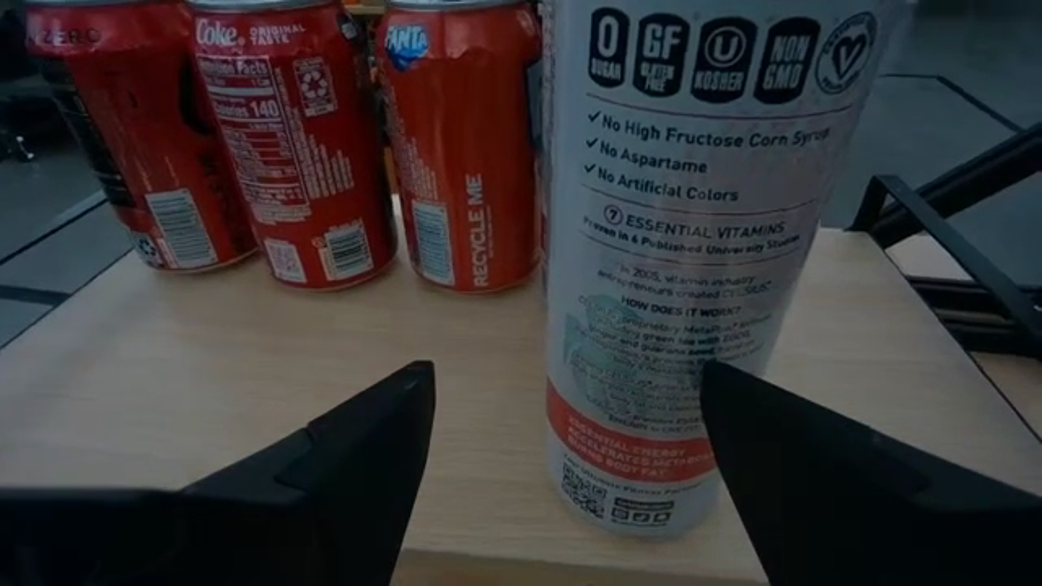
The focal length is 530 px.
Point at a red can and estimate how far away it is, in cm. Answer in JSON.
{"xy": [280, 48], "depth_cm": 18.5}
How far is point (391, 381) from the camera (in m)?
0.093
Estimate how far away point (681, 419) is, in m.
0.119
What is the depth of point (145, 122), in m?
0.214
